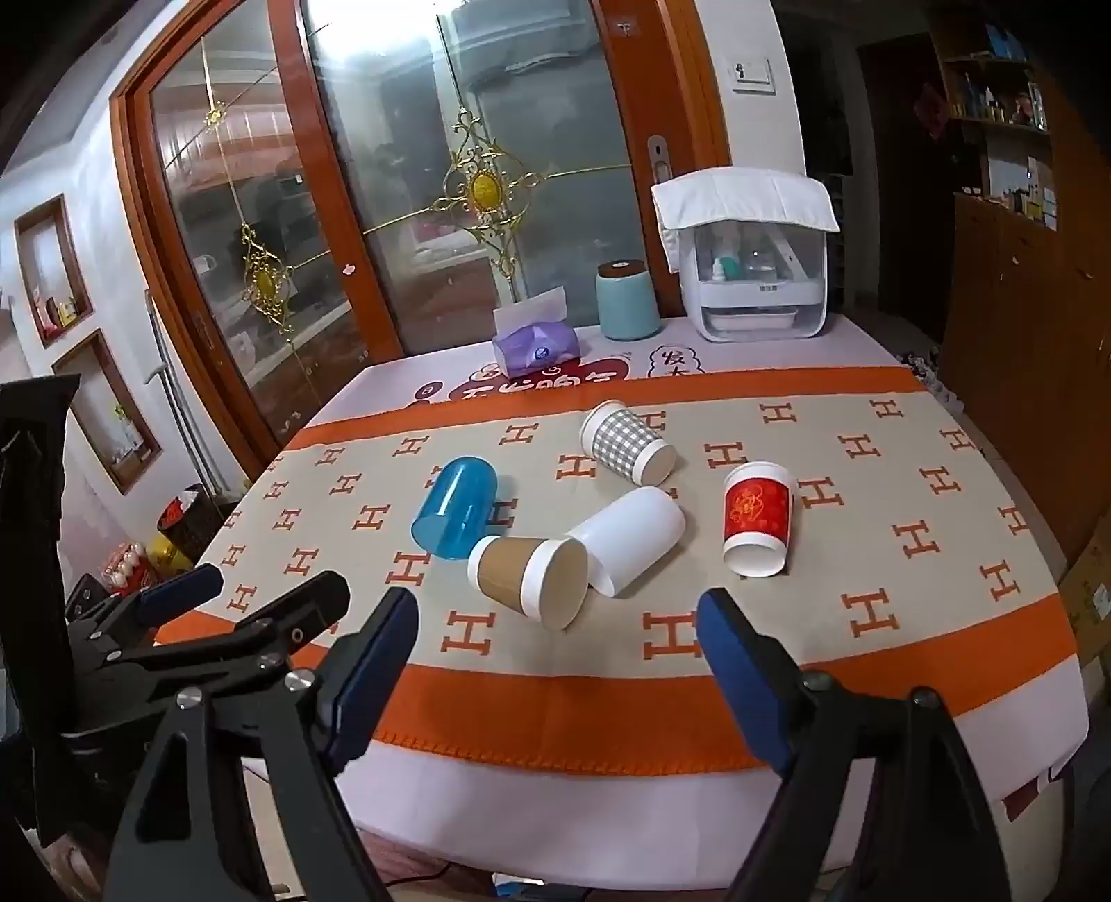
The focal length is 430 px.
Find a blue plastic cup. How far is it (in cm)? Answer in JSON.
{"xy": [453, 518], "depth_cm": 39.0}
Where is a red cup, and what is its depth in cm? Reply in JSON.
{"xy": [757, 490], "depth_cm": 32.2}
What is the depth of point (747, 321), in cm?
64.1
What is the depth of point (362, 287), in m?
0.847
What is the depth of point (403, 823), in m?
0.220
